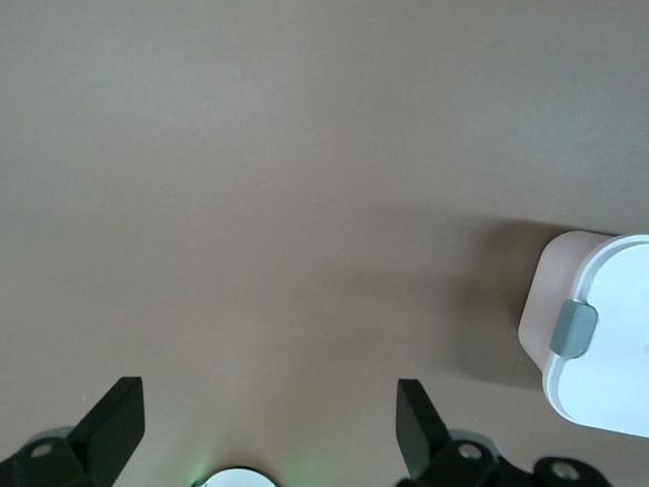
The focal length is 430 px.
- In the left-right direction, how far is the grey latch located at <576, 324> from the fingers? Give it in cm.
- From here, 32.1 cm to the right.
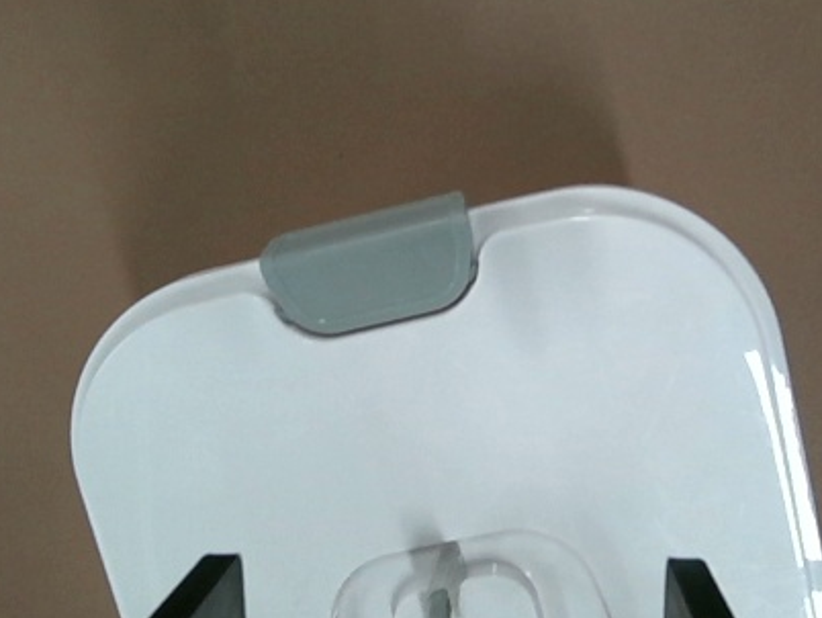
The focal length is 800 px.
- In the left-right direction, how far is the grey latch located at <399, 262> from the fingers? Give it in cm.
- From here, 2.1 cm to the left.
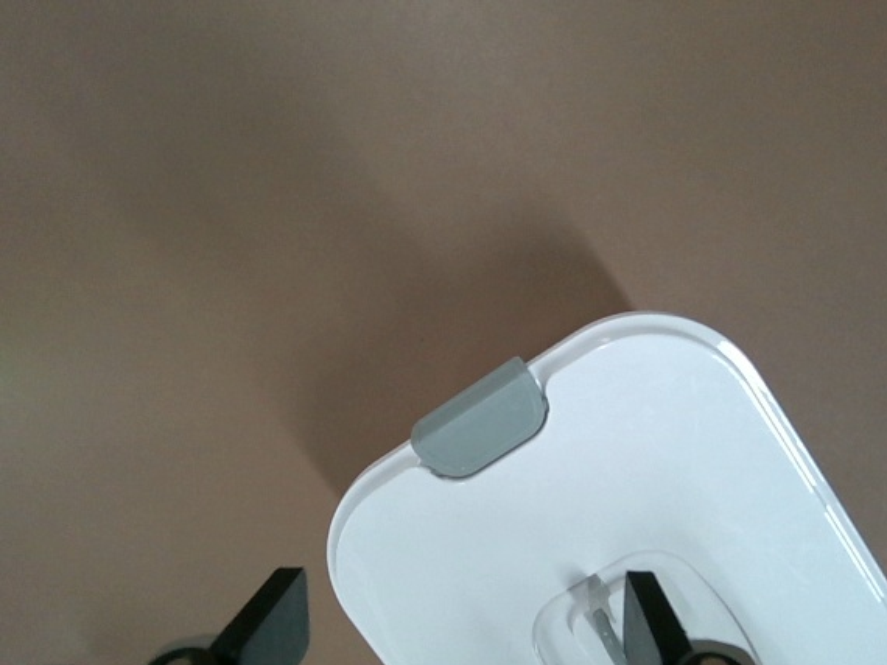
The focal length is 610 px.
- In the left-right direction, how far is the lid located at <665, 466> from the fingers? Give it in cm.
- From here, 8.5 cm to the right.
